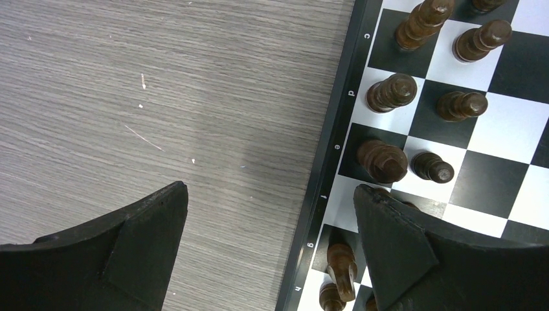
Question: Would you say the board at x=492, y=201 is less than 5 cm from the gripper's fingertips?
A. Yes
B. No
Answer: B. No

